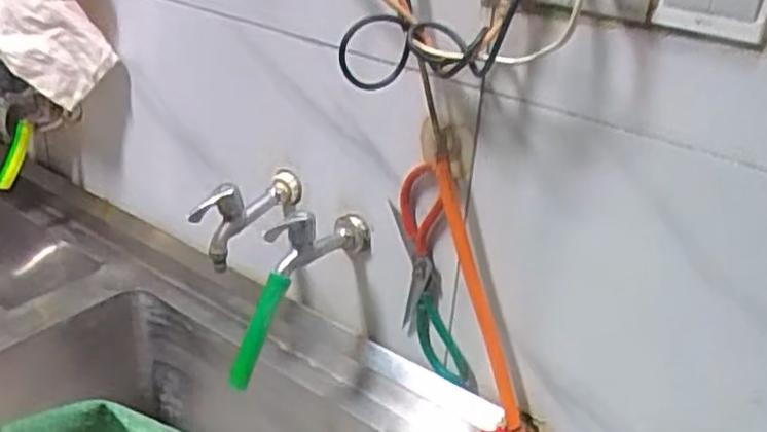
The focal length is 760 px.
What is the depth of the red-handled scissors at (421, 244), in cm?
82.4
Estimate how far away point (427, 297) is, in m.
0.841
